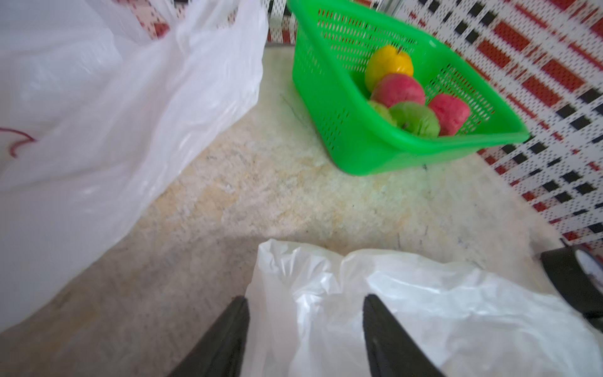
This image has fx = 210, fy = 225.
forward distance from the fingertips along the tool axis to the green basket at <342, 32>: 34.2 centimeters.
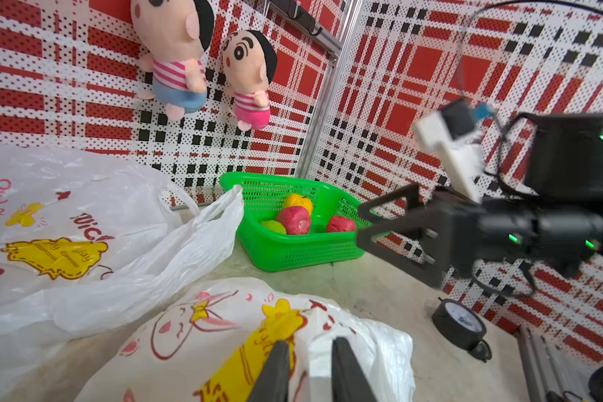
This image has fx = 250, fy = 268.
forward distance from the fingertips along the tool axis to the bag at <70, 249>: 18.7 centimeters.
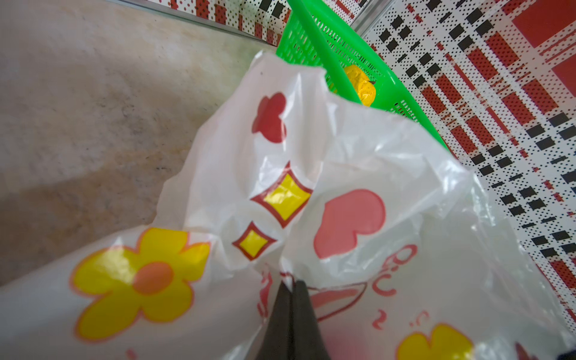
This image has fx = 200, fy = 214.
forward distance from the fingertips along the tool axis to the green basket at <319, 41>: 14.0 centimeters.
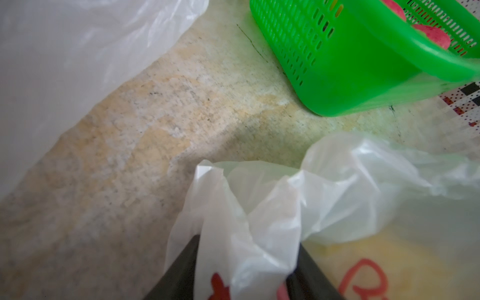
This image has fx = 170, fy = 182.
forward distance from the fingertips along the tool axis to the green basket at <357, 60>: 7.1 centimeters.
